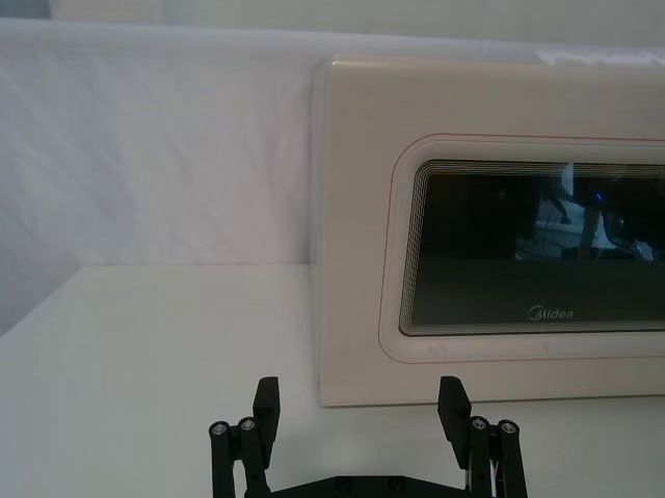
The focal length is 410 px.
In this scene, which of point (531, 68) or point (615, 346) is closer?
point (531, 68)

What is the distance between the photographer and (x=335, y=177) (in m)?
0.235

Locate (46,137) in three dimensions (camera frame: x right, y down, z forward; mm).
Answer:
(-336, -130, 472)

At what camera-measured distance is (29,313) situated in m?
0.431

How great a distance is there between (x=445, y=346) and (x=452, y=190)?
4.50 inches

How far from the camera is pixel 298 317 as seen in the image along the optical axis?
0.453 m

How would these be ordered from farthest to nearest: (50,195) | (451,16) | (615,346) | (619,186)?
(451,16) → (50,195) → (615,346) → (619,186)

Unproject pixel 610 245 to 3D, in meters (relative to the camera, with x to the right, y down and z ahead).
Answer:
(0.187, -0.003, 0.278)

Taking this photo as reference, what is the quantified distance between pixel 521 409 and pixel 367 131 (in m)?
0.257

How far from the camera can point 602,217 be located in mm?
269

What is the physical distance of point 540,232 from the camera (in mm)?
269

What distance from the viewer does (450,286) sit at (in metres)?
0.277

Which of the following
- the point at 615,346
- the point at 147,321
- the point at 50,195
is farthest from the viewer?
the point at 50,195

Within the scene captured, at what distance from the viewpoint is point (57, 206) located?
0.507 m

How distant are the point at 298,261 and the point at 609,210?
0.388 metres

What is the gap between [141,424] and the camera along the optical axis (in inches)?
12.09

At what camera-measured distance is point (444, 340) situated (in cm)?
29.2

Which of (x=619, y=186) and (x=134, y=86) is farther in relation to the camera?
(x=134, y=86)

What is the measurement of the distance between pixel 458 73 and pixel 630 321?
230 mm

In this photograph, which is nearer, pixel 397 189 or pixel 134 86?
pixel 397 189

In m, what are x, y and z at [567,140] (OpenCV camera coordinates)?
(0.135, -0.064, 0.239)

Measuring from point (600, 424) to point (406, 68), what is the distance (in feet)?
1.000

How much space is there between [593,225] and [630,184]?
1.28 inches
